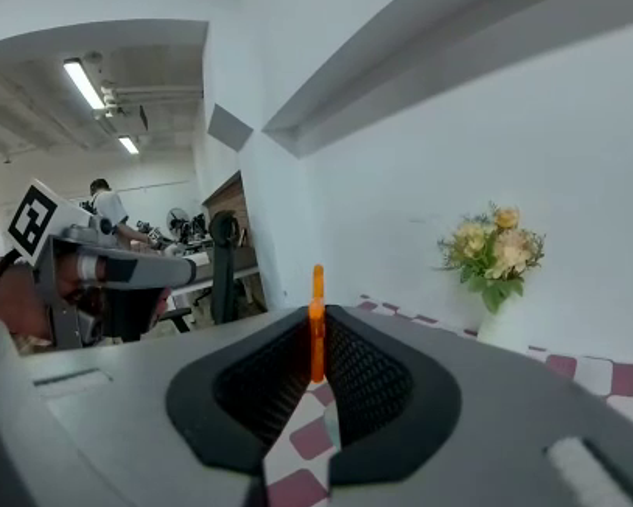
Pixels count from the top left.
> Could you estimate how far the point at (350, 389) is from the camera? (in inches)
around 3.7 inches
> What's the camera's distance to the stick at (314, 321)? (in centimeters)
around 11.4 centimeters
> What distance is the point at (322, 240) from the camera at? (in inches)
around 40.6 inches
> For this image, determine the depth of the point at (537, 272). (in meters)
around 0.363 meters
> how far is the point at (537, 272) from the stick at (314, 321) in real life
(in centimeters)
around 49.4 centimeters
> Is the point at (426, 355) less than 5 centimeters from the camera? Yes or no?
no
